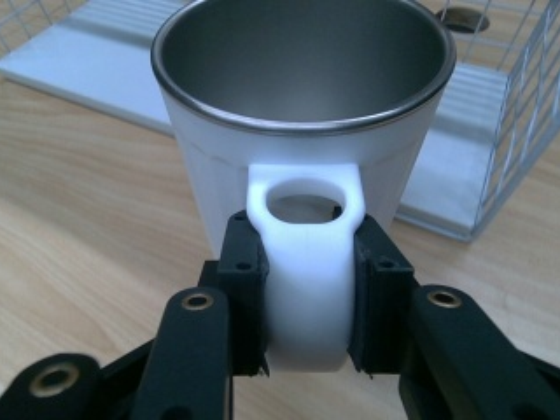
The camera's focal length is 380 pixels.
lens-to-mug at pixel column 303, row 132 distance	8.4 centimeters
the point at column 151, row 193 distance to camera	24.6 centimeters
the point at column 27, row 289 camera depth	20.7 centimeters
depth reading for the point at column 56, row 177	25.5 centimeters
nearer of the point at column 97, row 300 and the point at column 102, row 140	the point at column 97, row 300
